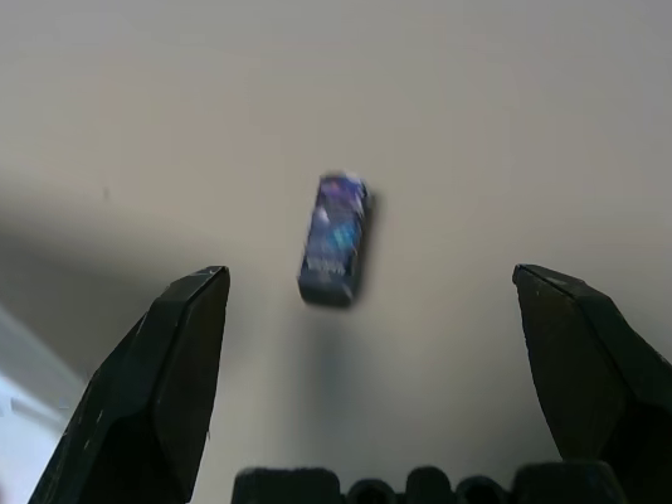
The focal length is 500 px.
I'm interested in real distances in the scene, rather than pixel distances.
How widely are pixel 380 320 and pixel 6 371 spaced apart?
0.120m

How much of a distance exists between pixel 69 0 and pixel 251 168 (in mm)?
143

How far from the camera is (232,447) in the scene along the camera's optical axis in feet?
0.460

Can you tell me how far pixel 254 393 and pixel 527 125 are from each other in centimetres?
12.7

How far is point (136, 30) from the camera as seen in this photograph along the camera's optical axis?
0.718ft

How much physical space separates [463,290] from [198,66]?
0.141 metres

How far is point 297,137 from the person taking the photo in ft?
0.598

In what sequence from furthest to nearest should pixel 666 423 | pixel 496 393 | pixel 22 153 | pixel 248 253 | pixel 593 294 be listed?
pixel 22 153 → pixel 248 253 → pixel 496 393 → pixel 593 294 → pixel 666 423

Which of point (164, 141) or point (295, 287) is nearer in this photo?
point (295, 287)

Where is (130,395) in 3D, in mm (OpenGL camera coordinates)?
(-33, -23, -78)

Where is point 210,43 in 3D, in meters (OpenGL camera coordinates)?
(-0.053, 0.088, -0.209)

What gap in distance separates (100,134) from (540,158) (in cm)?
16.6

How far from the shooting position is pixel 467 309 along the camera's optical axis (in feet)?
0.484

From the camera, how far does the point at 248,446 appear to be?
0.140 m

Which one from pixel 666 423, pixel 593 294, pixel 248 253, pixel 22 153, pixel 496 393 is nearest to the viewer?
pixel 666 423

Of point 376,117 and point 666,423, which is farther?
point 376,117

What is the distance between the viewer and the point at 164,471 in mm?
83

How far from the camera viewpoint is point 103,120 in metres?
0.199

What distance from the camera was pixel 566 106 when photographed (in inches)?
6.78

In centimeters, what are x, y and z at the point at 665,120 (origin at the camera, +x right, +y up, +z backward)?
(11.0, 4.4, -16.5)

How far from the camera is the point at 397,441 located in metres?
0.135

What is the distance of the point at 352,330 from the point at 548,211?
0.238 feet
